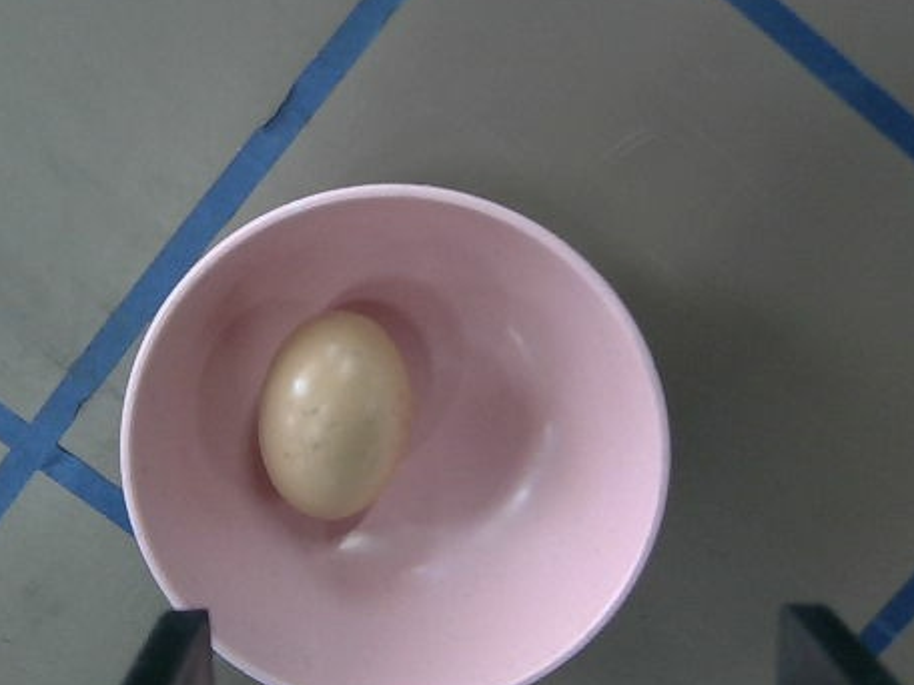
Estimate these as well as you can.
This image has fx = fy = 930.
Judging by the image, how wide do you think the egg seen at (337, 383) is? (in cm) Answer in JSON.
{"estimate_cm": 4.4}

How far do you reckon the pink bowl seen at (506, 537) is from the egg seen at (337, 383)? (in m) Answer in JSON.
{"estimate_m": 0.067}

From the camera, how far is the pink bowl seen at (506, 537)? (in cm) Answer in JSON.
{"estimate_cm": 26.7}

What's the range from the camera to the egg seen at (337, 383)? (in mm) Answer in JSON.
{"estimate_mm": 257}

